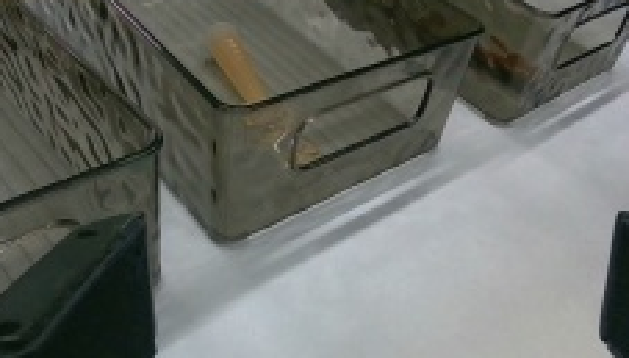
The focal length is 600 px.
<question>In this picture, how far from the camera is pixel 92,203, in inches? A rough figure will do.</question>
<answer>8</answer>
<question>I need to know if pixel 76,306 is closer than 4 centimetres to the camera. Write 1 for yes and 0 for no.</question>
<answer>0</answer>
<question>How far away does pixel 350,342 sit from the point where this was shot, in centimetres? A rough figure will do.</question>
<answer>24</answer>
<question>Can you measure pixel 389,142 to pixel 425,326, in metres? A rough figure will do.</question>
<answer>0.10</answer>
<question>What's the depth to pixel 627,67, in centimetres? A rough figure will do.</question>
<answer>45</answer>
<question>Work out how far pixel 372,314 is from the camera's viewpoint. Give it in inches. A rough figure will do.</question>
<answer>10</answer>
